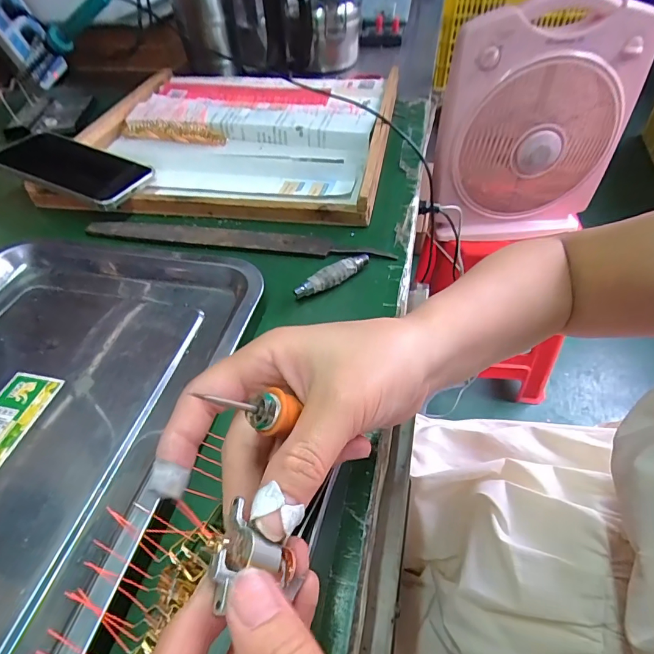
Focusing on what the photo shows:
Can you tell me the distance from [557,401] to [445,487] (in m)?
0.941

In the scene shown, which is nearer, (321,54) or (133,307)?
(133,307)

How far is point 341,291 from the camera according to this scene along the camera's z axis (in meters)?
0.339

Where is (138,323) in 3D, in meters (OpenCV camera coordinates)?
(-0.149, -0.003, 0.328)

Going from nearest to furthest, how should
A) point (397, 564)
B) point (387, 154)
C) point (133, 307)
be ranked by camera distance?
1. point (397, 564)
2. point (133, 307)
3. point (387, 154)

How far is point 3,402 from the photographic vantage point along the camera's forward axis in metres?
0.281

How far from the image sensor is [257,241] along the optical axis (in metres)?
0.383

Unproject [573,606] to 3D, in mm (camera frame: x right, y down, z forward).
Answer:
(162, 184, 274)

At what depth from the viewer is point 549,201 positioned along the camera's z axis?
32.38 inches

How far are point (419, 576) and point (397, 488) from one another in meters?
0.176

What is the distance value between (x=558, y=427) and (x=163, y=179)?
497mm

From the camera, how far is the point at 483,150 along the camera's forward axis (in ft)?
2.459

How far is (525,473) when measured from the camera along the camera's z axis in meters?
0.359

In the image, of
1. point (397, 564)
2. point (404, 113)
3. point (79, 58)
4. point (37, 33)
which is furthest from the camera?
point (79, 58)

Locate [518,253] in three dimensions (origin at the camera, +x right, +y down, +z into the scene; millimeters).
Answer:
(140, -54, 304)

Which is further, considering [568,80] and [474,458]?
[568,80]

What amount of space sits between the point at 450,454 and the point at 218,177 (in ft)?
1.284

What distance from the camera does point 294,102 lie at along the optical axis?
1.813 ft

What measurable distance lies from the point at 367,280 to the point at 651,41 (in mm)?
651

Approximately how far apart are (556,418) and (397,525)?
105.3cm

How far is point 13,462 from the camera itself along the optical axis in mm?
251

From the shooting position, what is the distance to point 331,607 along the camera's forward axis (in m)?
0.195

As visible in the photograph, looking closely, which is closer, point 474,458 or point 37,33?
point 474,458
